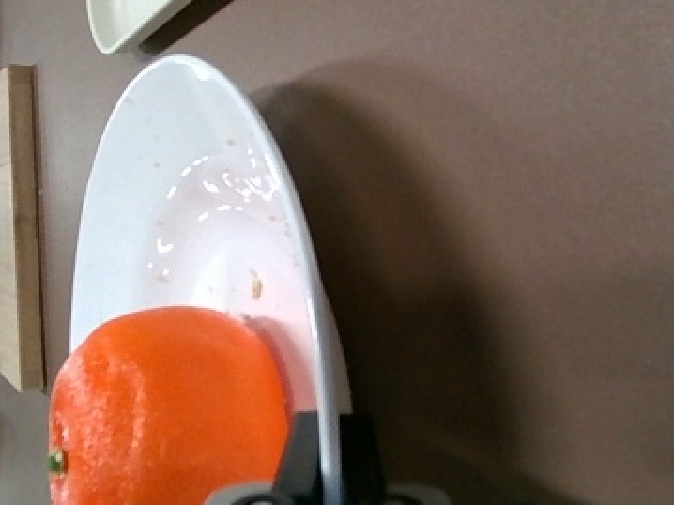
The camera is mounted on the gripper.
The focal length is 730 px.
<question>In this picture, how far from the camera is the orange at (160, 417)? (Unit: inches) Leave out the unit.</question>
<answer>7.0</answer>
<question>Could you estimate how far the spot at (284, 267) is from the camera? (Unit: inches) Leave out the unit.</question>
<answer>8.3</answer>
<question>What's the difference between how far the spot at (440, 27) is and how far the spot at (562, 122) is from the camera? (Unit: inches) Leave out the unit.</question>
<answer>1.0</answer>
